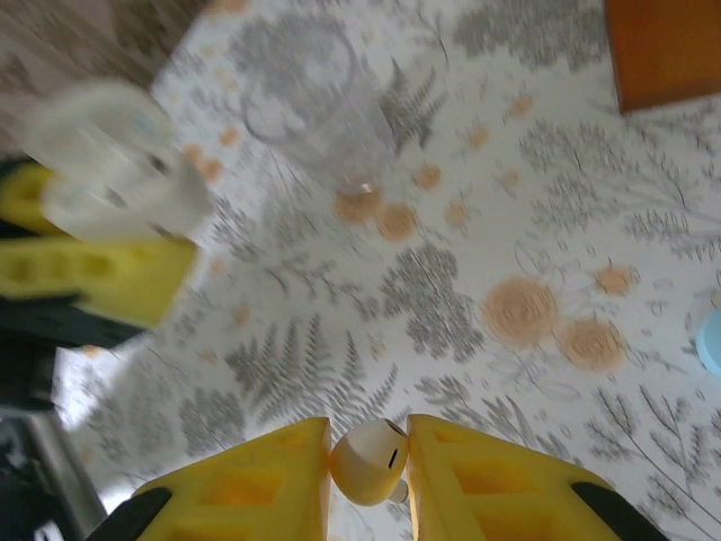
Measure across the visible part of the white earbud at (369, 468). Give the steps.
True size: about 1.5 cm
Edge pixels: (369, 422), (369, 505)
Size in pixels = 505 - 422 = 83 px
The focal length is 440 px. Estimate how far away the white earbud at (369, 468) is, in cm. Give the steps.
Depth = focal length * true size / size in pixels = 440 * 1.5 / 83 = 8.0 cm
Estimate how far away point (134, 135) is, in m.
0.133
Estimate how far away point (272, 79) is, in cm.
29.8
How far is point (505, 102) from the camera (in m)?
0.308
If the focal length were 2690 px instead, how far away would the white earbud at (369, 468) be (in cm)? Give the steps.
Depth = focal length * true size / size in pixels = 2690 * 1.5 / 83 = 48.6 cm
